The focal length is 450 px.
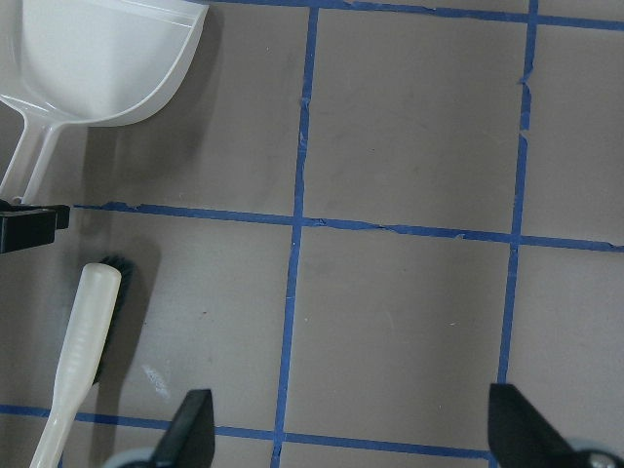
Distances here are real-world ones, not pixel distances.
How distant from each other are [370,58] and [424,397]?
374 millimetres

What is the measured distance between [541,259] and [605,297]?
0.081 metres

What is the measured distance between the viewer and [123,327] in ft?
1.652

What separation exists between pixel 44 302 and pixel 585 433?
2.014ft

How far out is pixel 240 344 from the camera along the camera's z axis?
0.500m

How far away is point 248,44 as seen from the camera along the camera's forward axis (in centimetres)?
49.5

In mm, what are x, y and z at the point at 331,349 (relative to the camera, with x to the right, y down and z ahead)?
(20, 127, 497)

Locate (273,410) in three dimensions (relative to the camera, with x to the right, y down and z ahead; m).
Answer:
(-0.045, 0.195, 0.500)

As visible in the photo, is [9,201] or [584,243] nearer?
[9,201]

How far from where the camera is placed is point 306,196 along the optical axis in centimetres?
49.5

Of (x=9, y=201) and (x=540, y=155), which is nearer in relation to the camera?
(x=9, y=201)

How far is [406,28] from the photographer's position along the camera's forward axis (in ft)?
1.605

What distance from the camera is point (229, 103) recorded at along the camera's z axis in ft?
1.629

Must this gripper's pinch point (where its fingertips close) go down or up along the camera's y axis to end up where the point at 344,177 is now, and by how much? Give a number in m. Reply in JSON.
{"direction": "up", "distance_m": 0.119}

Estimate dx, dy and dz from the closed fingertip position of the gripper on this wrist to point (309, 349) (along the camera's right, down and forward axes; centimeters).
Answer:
(-1.7, 6.9, 33.7)

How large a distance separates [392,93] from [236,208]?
0.691ft

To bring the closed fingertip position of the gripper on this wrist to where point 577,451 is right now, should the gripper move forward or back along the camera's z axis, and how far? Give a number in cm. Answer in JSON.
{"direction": "back", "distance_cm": 5.1}

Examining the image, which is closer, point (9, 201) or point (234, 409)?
point (9, 201)

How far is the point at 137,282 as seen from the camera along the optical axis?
50.2 cm

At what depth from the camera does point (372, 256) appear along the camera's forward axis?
49.4cm

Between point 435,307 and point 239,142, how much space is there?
279mm

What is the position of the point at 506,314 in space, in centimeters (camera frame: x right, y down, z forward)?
(20.8, 8.7, 49.1)

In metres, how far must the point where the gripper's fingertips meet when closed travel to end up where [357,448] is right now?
0.383

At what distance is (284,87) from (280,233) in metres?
0.159

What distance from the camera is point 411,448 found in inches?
19.52
